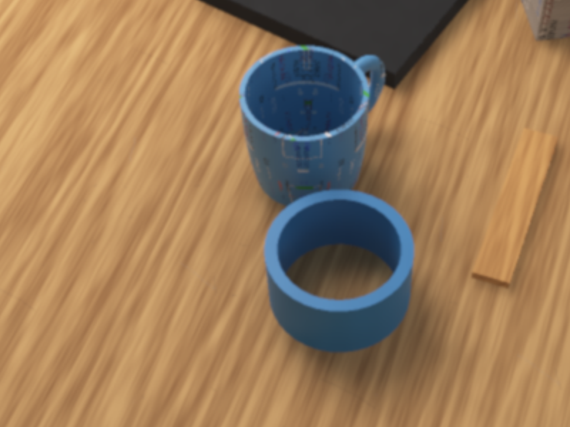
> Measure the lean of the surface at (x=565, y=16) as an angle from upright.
0°
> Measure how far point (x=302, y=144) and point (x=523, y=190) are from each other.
16.4cm
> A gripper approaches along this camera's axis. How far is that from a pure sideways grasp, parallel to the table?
52°
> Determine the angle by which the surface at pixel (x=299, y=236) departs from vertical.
0°
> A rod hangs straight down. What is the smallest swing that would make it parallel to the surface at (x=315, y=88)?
3°
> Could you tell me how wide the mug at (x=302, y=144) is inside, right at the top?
7.6cm
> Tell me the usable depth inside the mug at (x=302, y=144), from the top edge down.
7.1cm
